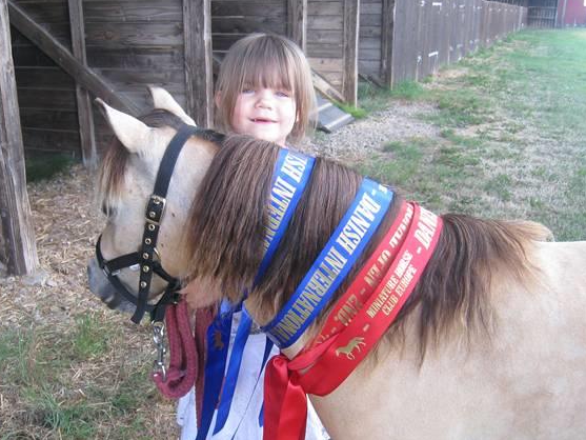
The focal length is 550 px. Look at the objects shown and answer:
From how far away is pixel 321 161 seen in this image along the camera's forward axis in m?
1.40

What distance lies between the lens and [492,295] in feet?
4.92

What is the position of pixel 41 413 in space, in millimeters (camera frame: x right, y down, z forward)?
(-1208, 927, 2560)

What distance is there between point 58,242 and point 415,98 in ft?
26.9

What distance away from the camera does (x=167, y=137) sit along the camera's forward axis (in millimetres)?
1389

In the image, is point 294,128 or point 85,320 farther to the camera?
point 85,320

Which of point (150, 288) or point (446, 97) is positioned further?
point (446, 97)

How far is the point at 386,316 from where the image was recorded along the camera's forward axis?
4.40 feet

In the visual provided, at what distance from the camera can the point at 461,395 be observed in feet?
4.89

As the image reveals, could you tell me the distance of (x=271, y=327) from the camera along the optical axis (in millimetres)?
1466

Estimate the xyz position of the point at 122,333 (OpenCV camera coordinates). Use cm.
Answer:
(-102, 68, 324)

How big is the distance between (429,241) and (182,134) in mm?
679

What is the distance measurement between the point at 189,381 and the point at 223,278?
58cm

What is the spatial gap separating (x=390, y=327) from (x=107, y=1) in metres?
5.04

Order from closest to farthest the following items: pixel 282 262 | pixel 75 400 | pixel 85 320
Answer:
pixel 282 262, pixel 75 400, pixel 85 320

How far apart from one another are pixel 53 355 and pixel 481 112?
28.8 feet

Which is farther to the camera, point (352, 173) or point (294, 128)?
point (294, 128)

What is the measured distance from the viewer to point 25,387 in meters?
2.68

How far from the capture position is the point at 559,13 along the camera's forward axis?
52676mm

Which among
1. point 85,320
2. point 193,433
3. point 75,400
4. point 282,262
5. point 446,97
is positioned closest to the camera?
point 282,262

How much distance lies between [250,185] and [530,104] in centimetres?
1099

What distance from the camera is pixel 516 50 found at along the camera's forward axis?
2331 centimetres

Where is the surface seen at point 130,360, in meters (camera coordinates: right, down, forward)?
(-0.90, 0.78, 3.01)
